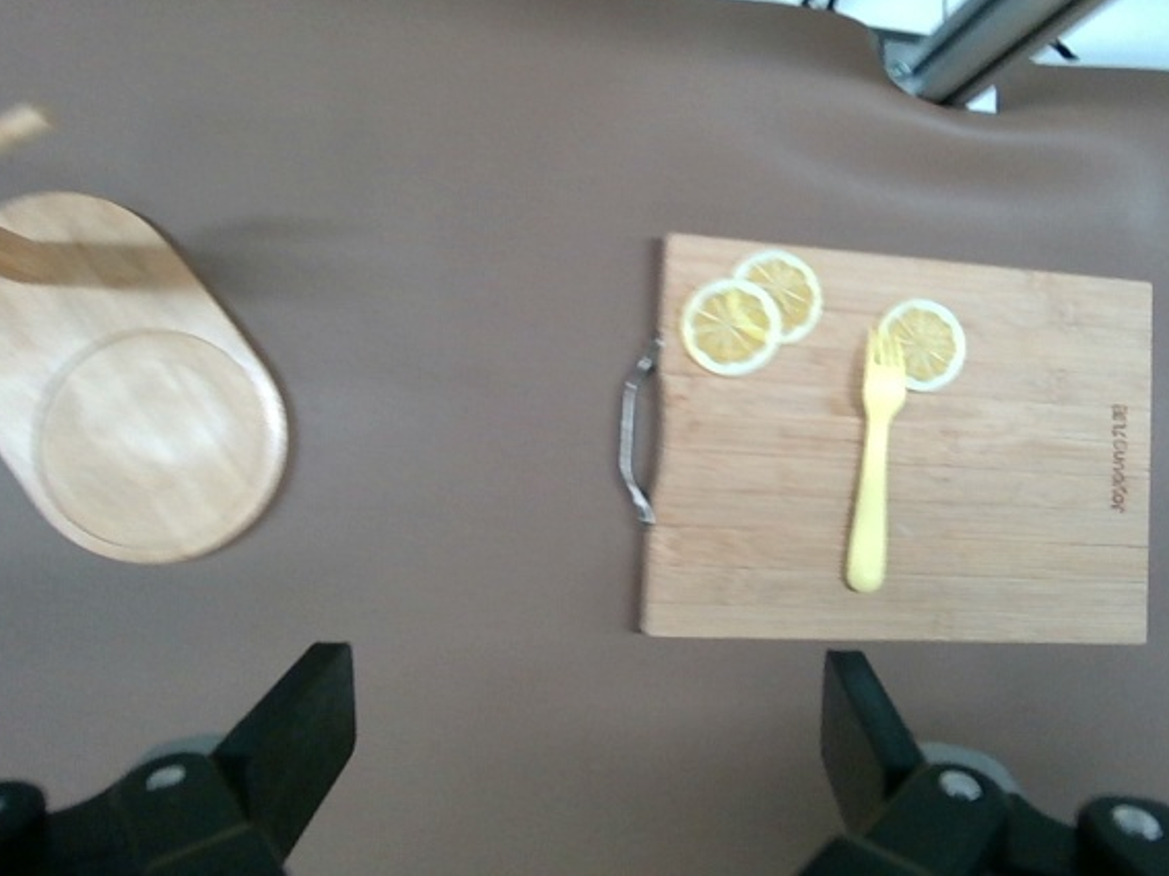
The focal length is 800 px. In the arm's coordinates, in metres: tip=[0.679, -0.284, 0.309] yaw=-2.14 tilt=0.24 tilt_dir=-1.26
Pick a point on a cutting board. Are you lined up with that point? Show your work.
Cutting board: at (1019, 464)
Going straight down, the gripper lands at: (541, 548)
Error right in the image ≈ 0.302 m
Error up in the image ≈ 0.045 m
Image right, in the arm's axes = (cos(yaw), sin(yaw)) = (cos(-2.14), sin(-2.14)) = (-0.539, -0.842)
Image up, in the arm's axes = (-sin(yaw), cos(yaw)) = (0.842, -0.539)
Move = error right * image right + error up * image up = 0.302 * (-0.539, -0.842) + 0.045 * (0.842, -0.539) = (-0.125, -0.279) m
Goal = tip + move = (0.679, -0.284) + (-0.125, -0.279) = (0.554, -0.563) m
Length of the move = sqrt((-0.125)^2 + (-0.279)^2) = 0.306 m
Lined up (within 0.02 m)? 0.306 >= 0.02, so no
